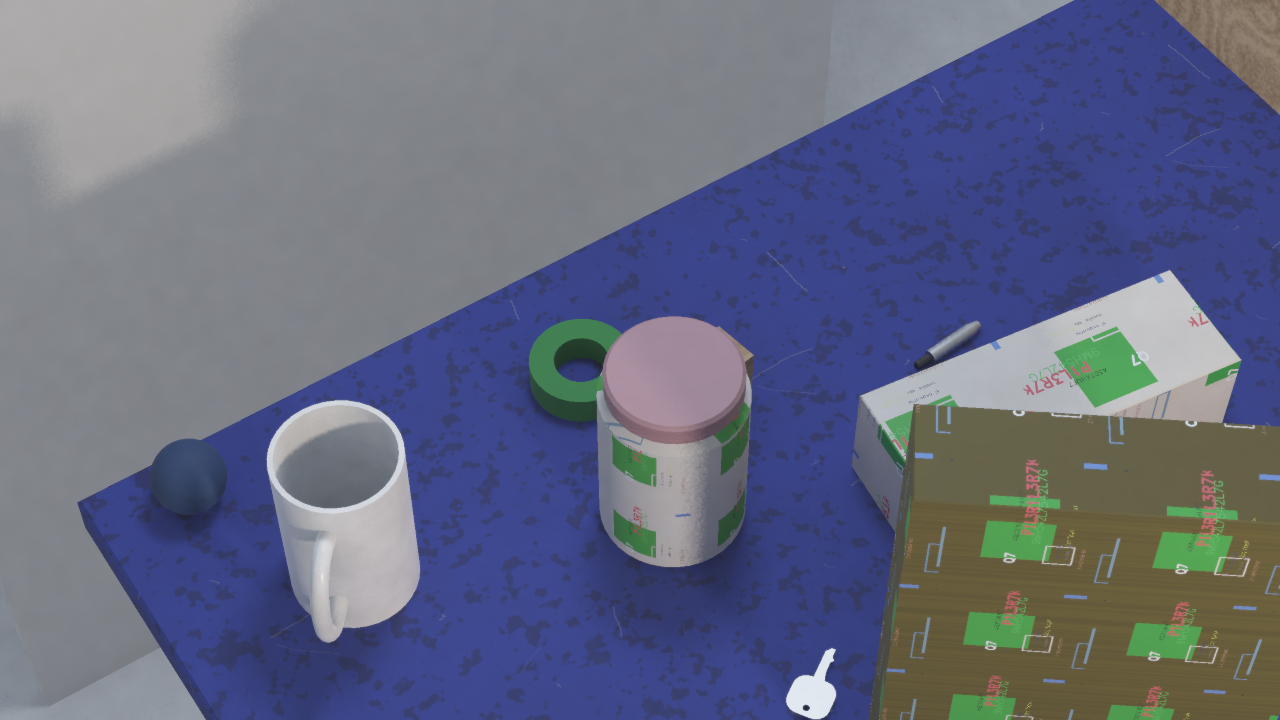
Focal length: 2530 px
The segment joining the jar seen at column 673, row 441 and the ball seen at column 188, row 476 has a length of 0.3 m.
The z-distance from the camera to the key seen at column 813, row 693 is 1.4 m.
As far as I can tell, the jar seen at column 673, row 441 is 1.3 m from the camera.
